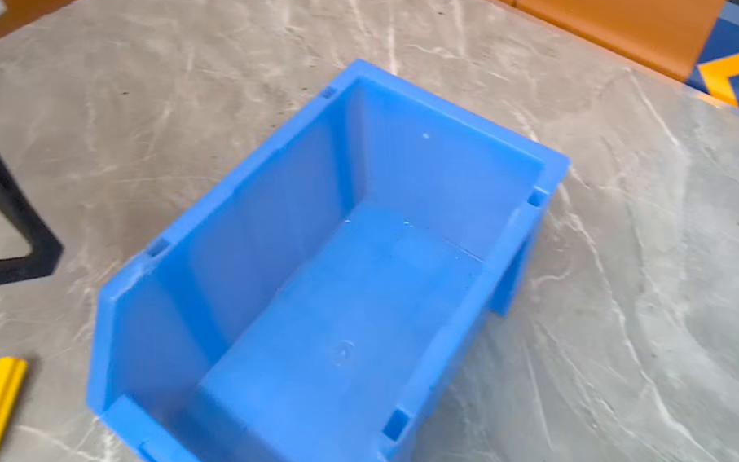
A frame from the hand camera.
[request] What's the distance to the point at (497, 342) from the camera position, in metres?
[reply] About 0.362 m.
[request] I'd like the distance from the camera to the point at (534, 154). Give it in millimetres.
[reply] About 303 mm.
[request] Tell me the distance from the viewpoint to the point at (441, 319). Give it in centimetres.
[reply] About 36.9 cm.
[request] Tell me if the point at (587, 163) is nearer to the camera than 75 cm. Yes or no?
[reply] Yes.
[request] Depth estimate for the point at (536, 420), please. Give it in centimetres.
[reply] About 33.2 cm.
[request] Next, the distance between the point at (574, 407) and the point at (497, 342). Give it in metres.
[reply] About 0.059 m.
